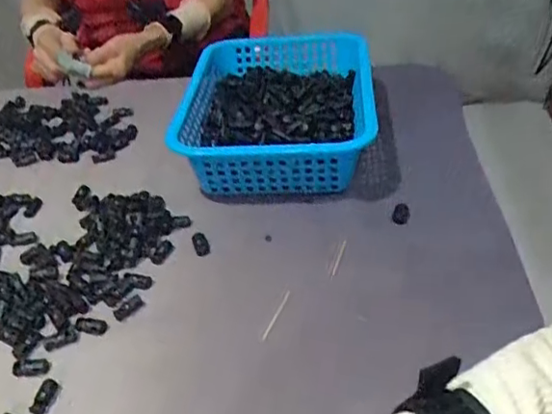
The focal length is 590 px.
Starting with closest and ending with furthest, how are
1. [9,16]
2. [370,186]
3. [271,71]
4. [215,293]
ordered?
[215,293], [370,186], [271,71], [9,16]

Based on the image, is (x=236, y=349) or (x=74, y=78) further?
(x=74, y=78)

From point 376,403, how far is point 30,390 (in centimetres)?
36.8

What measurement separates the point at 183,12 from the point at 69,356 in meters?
0.65

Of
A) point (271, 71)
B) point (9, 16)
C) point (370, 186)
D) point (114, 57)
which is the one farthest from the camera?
point (9, 16)

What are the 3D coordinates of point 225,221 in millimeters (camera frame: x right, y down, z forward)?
(-52, 16, 620)

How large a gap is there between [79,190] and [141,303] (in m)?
0.21

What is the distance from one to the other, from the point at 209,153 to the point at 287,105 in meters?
0.13

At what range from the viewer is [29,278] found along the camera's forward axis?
57.3 centimetres

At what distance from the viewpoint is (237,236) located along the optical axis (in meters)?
0.61

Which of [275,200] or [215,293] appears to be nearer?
[215,293]

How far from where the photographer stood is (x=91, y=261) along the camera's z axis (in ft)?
1.93

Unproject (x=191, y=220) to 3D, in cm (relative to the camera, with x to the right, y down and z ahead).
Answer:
(-8.9, 1.5, 62.5)

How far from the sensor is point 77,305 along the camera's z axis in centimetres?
54.3

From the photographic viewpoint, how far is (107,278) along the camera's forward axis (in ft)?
1.86

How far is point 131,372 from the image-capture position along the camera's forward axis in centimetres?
54.3

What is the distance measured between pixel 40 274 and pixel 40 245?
4.9cm

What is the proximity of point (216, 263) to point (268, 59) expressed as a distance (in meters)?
0.35

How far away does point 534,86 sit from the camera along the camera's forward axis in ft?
5.47

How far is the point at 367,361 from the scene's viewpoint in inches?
26.21

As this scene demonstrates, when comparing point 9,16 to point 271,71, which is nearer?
point 271,71

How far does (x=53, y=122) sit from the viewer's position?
32.55 inches

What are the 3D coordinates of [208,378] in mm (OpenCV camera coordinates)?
(-66, 168, 580)
